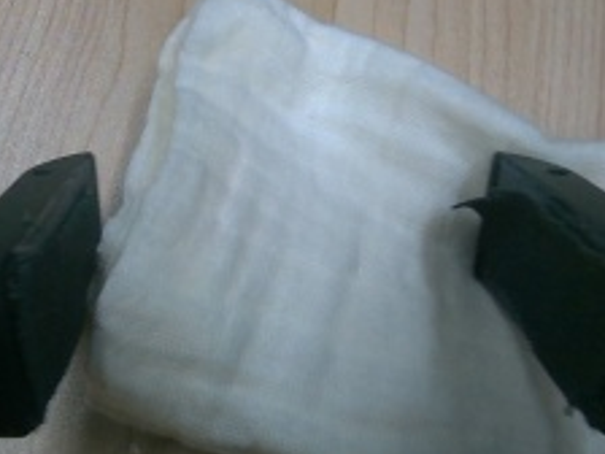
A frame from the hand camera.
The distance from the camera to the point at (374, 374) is 8.8 centimetres.
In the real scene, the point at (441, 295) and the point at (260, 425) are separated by 3.4 centimetres, point to point.
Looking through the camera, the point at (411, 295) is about 9.3 centimetres away.
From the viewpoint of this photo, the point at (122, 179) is 10.2 centimetres away.
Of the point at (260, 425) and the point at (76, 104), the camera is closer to the point at (260, 425).
